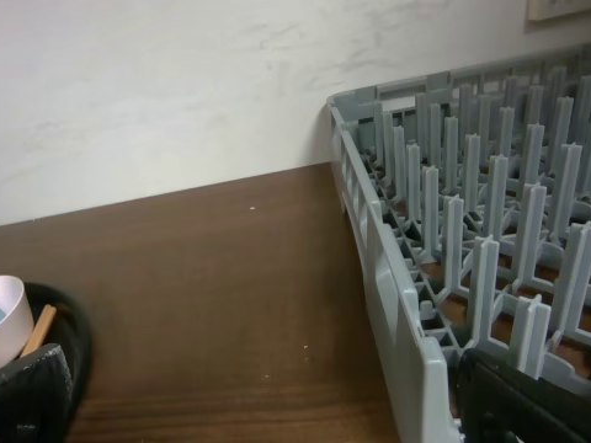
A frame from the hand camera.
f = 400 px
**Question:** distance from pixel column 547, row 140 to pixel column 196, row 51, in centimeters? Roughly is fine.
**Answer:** Measured in 3D, the distance from pixel column 547, row 140 to pixel column 196, row 51 is 45 cm.

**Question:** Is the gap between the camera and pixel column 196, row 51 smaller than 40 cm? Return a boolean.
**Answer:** false

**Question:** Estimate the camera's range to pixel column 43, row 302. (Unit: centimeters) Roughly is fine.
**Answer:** From the viewpoint of this photo, pixel column 43, row 302 is 40 cm away.

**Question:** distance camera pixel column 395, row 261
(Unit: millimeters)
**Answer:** Pixel column 395, row 261 sits 228 mm from the camera.

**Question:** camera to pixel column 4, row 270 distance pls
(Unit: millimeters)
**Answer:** In this image, the depth of pixel column 4, row 270 is roughly 501 mm.

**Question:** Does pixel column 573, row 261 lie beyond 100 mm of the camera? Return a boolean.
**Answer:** true

